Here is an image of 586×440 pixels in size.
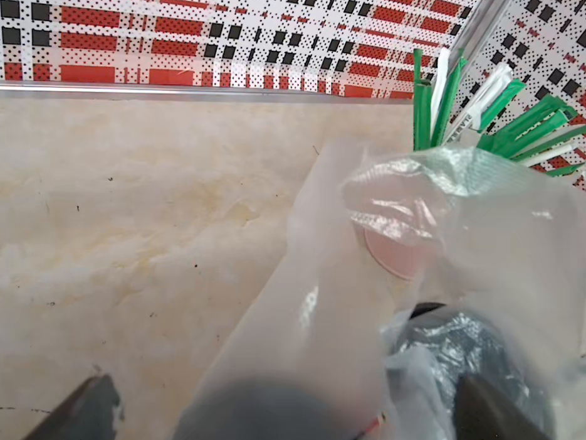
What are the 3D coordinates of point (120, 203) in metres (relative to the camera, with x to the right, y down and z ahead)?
(-0.175, -0.018, 0.425)

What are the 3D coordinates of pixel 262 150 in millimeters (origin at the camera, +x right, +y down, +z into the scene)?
(-41, -89, 558)

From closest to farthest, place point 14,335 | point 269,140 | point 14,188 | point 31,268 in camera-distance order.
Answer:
1. point 14,335
2. point 31,268
3. point 14,188
4. point 269,140

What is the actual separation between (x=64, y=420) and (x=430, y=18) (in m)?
0.82

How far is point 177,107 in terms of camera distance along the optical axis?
552 millimetres

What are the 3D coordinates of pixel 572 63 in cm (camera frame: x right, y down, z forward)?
(45.8, -24.2, 67.8)

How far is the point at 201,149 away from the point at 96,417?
1.473 feet

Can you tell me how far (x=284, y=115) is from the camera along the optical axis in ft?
2.08

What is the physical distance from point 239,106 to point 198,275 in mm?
288

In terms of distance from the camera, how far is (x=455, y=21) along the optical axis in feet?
2.53

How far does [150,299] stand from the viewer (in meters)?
0.38

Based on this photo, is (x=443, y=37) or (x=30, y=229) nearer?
(x=30, y=229)

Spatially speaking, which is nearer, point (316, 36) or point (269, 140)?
point (269, 140)

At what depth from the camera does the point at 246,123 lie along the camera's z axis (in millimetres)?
583

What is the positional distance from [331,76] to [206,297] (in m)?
0.50

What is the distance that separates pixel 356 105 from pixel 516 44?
1.027 ft

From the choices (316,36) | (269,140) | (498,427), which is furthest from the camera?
(316,36)

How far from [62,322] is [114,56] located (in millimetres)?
365

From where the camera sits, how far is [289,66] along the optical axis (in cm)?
70.2

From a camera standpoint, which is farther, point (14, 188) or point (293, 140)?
point (293, 140)

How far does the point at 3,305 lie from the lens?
1.078 ft

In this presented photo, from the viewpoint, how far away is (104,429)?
0.318 feet

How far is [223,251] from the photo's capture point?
43.5cm
